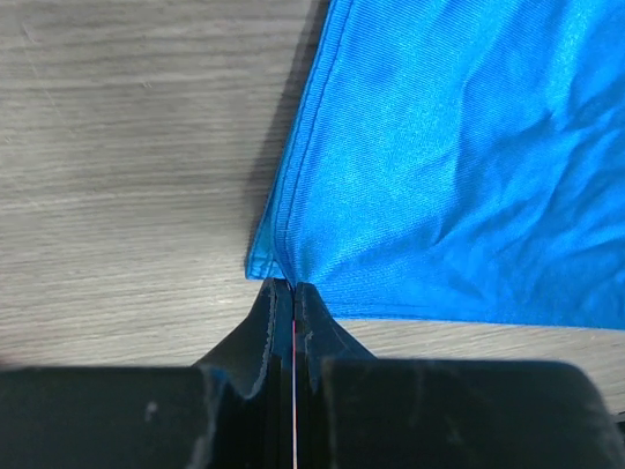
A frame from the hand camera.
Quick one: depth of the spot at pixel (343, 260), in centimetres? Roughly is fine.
about 18 cm

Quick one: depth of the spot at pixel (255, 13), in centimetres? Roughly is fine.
about 12 cm

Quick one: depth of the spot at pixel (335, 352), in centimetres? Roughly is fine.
about 9 cm

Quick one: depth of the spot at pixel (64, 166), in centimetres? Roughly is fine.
about 13 cm

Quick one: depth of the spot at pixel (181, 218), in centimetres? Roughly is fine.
about 15 cm

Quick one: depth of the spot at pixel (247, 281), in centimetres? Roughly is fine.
about 18 cm

